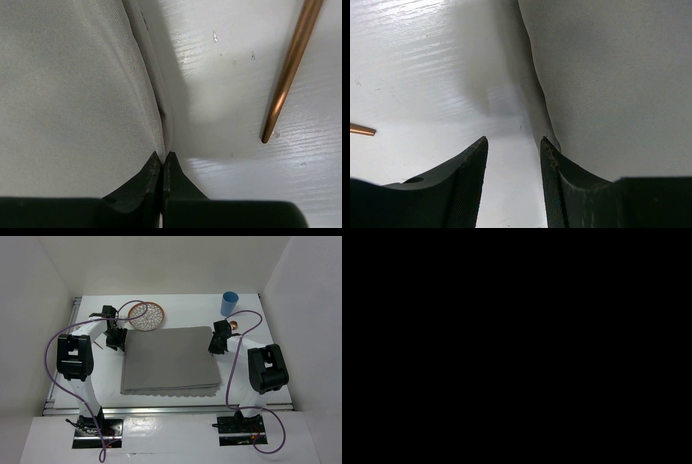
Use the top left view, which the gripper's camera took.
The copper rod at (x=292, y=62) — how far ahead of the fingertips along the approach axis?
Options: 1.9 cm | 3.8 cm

1.9 cm

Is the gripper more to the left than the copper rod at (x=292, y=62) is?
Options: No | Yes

Yes

